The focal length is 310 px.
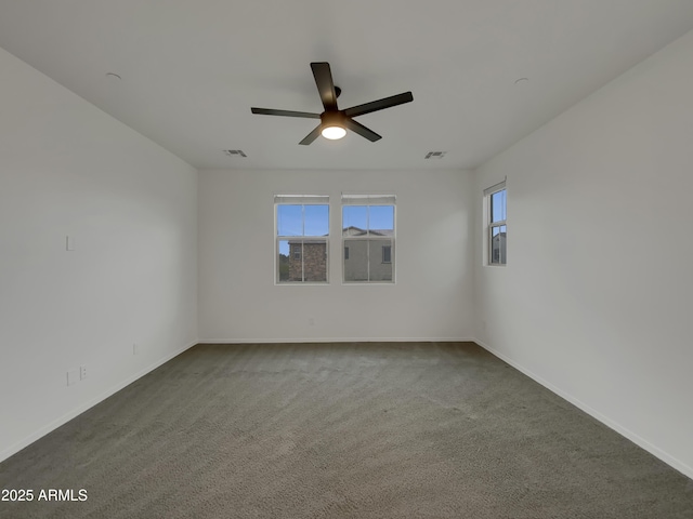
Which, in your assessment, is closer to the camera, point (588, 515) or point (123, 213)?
point (588, 515)

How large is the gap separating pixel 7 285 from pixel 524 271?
4.42m

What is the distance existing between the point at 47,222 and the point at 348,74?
2463 millimetres

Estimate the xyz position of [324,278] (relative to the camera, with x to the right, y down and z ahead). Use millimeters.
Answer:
(-343, 293, 4805)

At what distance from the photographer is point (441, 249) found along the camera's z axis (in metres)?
4.69

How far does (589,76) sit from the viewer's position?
2.25 m

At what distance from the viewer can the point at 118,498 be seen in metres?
1.66

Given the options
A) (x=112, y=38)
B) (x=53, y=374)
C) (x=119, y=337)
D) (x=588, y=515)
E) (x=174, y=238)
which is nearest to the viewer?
(x=588, y=515)

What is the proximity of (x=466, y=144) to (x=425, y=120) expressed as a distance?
925mm

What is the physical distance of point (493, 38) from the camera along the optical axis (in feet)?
6.18

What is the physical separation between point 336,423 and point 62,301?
233 centimetres

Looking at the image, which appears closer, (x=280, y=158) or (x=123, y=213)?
(x=123, y=213)

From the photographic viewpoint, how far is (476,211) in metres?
4.63

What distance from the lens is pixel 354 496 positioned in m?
1.67

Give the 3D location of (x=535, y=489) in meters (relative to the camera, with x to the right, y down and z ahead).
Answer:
(1.05, 1.28, 1.72)

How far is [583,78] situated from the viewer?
2.28m

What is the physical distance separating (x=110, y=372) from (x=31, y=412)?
75 cm

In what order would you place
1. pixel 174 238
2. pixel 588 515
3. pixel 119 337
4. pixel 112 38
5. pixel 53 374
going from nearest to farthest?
pixel 588 515, pixel 112 38, pixel 53 374, pixel 119 337, pixel 174 238

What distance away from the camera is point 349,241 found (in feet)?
15.8

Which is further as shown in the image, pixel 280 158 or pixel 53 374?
pixel 280 158

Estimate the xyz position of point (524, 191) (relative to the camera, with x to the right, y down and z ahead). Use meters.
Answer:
(1.98, -0.75, 3.46)

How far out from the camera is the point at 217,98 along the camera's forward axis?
102 inches

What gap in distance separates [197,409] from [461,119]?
356 centimetres
